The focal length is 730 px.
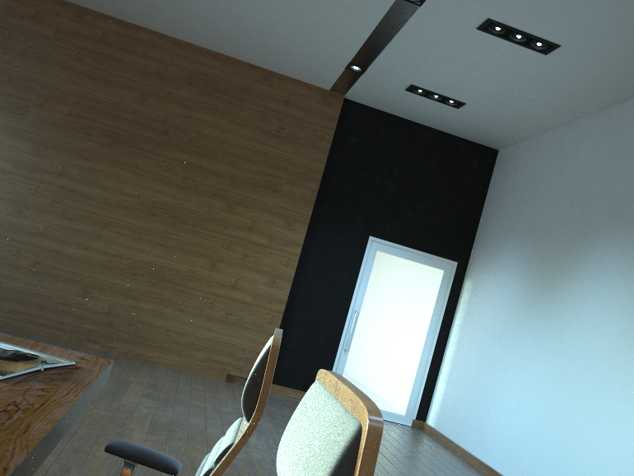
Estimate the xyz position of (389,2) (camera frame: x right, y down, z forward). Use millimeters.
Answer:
(598, -1915, 6023)

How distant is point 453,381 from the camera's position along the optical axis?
8.59 m

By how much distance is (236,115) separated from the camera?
8770 millimetres

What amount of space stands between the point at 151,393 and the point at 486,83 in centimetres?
435

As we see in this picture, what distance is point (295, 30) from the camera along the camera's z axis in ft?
23.9

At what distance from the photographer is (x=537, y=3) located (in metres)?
5.29

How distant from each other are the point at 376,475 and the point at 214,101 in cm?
491

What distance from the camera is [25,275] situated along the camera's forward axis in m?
8.33

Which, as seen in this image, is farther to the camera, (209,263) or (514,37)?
(209,263)

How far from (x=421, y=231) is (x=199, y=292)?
112 inches

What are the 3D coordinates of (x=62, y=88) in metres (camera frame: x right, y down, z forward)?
(-2.86, -1.68, 8.48)

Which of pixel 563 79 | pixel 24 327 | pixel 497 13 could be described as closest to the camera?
pixel 497 13

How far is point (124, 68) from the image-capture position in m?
8.59

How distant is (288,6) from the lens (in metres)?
6.73

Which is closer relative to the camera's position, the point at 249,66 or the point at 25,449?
the point at 25,449

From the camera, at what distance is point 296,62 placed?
8.27 metres

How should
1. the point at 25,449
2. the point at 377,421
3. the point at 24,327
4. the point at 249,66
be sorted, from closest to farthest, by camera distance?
the point at 377,421 → the point at 25,449 → the point at 24,327 → the point at 249,66

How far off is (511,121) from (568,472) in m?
3.99

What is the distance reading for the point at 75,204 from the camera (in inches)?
332

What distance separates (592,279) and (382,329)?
11.1 ft

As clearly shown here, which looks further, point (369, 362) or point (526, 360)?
point (369, 362)

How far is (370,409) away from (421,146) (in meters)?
8.59

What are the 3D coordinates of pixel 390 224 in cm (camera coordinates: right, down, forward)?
(93, -17, 912)
